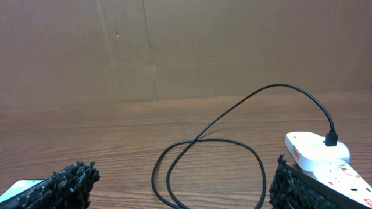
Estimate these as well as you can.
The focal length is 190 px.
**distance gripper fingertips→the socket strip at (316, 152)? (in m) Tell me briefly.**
0.271 m away.

